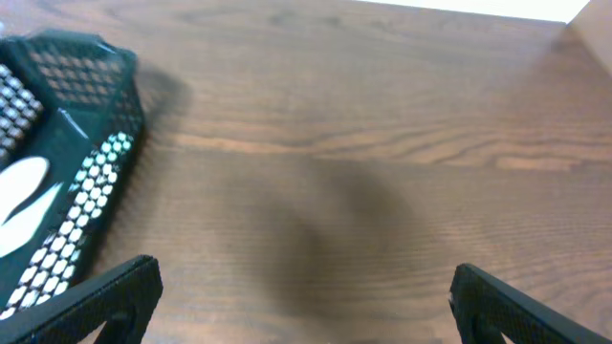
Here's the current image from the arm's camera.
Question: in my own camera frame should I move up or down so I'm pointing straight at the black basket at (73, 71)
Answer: Up

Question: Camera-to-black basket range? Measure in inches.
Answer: Roughly 11.9 inches

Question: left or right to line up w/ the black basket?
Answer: Left

